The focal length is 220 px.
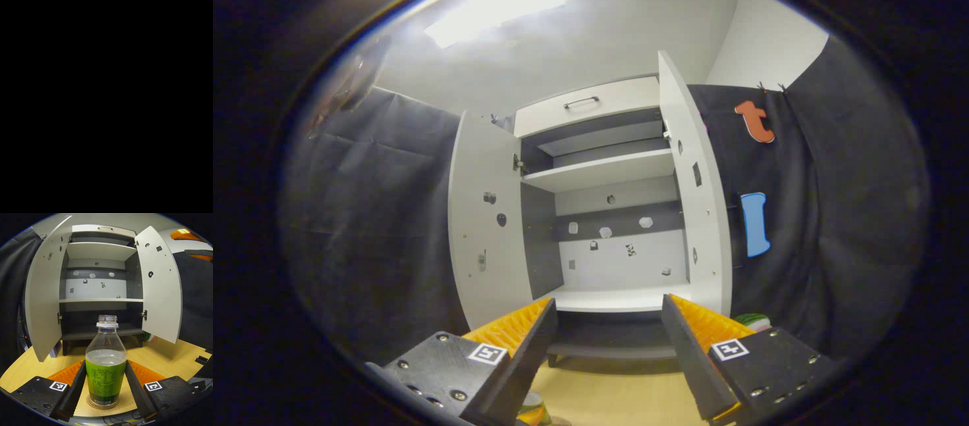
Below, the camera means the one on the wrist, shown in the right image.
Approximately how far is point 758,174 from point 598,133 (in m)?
0.72

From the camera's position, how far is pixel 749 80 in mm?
962

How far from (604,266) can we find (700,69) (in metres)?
2.50

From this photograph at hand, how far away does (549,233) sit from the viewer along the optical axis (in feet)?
2.55

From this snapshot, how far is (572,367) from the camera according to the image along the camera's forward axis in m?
0.56

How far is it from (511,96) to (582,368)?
8.765ft

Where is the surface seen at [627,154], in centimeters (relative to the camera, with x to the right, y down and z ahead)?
(13.8, -26.2, 78.0)

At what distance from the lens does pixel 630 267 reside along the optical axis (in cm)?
77.7

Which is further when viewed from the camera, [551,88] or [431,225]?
[551,88]

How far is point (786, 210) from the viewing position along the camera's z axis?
2.110 ft

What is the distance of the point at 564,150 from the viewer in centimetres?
81.0

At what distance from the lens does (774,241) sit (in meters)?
0.66

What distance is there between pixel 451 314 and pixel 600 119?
38.84 inches

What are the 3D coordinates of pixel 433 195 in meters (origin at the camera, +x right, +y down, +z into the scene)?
(-0.736, -0.092, 0.779)

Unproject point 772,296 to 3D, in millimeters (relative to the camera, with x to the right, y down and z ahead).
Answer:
(845, 449, 642)

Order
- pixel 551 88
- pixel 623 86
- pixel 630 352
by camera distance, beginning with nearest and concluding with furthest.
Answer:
pixel 630 352, pixel 623 86, pixel 551 88

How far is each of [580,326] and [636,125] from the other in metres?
0.86

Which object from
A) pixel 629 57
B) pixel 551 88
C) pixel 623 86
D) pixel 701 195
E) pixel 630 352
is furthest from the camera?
pixel 551 88

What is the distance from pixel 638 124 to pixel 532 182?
0.41 meters

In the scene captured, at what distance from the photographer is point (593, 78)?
182.9 centimetres

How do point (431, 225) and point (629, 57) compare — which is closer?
point (431, 225)

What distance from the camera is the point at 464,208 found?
39.0 centimetres

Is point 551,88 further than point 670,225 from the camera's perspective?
Yes
